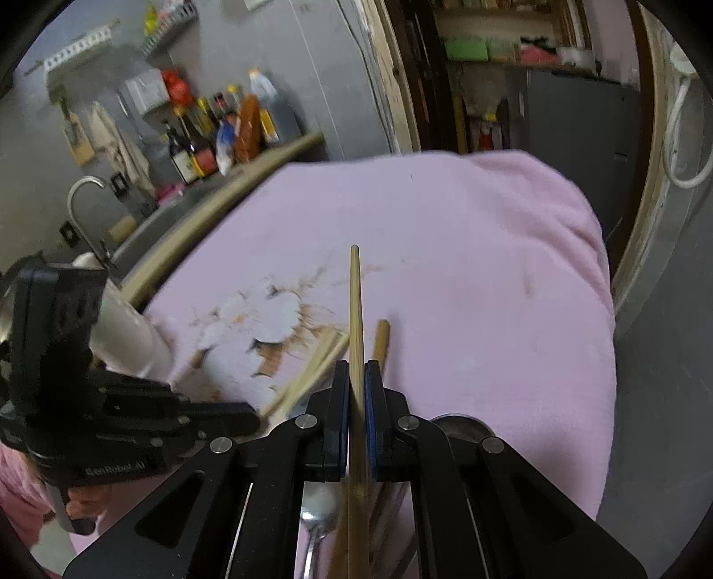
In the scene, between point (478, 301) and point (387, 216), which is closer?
point (478, 301)

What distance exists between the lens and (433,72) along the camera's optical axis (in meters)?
0.941

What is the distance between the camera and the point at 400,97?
52.7 centimetres

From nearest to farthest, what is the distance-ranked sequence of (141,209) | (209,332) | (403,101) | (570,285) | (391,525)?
(391,525) < (570,285) < (209,332) < (403,101) < (141,209)

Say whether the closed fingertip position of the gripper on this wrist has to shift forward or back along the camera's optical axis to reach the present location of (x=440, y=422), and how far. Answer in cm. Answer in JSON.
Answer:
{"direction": "back", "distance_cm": 2.1}

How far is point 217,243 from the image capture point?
13.73 inches

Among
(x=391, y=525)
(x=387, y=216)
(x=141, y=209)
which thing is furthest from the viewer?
(x=141, y=209)

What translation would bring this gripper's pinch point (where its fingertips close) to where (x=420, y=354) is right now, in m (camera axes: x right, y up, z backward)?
(0.040, 0.002, -0.034)

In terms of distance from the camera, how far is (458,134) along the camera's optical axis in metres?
1.309

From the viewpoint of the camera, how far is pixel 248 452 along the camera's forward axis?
0.217 feet

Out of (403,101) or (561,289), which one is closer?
(561,289)

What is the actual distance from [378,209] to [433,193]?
6.3 cm

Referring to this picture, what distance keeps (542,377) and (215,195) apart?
0.649 meters

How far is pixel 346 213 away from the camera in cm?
29.1

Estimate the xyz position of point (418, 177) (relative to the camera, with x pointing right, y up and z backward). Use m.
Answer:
(0.077, 0.143, -0.296)

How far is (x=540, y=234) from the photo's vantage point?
184mm

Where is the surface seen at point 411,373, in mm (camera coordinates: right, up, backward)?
(34, -45, -157)

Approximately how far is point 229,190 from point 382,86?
0.437 meters

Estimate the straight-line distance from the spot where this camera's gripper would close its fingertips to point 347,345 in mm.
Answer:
57

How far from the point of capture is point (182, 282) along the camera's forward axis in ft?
1.017

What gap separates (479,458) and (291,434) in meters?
0.055

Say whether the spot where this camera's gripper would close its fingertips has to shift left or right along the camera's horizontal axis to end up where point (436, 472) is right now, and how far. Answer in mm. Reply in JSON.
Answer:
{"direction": "right", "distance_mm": 19}

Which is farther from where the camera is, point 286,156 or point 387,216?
point 286,156

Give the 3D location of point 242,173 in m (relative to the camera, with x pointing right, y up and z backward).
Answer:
(-0.280, 0.312, -0.596)

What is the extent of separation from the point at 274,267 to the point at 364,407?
0.659 feet

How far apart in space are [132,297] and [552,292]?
538mm

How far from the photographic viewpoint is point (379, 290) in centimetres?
21.0
